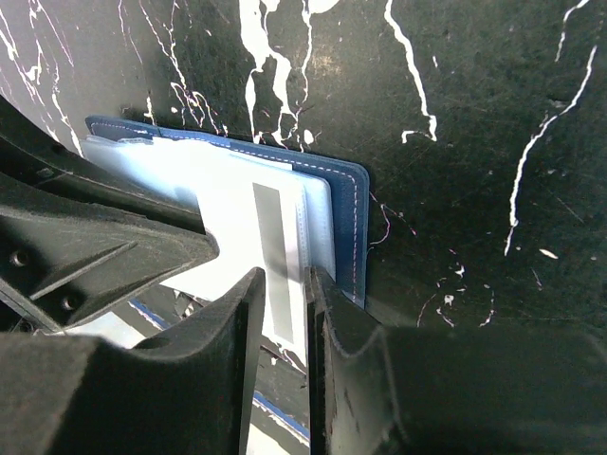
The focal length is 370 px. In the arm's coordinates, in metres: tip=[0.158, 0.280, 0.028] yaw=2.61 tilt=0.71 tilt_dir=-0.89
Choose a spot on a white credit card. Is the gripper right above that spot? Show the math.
White credit card: pixel (270, 237)
Going straight down, the gripper lands at: (290, 267)
Gap right in the image ≈ -0.010 m
Gap up in the image ≈ 0.011 m
Image right, in the arm's axes = (cos(yaw), sin(yaw)) = (cos(2.61), sin(2.61)) = (-0.862, 0.507)
Image up, in the arm's axes = (-sin(yaw), cos(yaw)) = (-0.507, -0.862)
Move = gap right × image right + gap up × image up = -0.010 × (-0.862, 0.507) + 0.011 × (-0.507, -0.862) = (0.003, -0.015) m
Target = tip + move = (0.158, 0.280) + (0.003, -0.015) = (0.161, 0.265) m
Distance to move = √(0.003² + (-0.015)²) = 0.015 m
Lined up (within 0.02 m)? 0.015 < 0.02, so yes
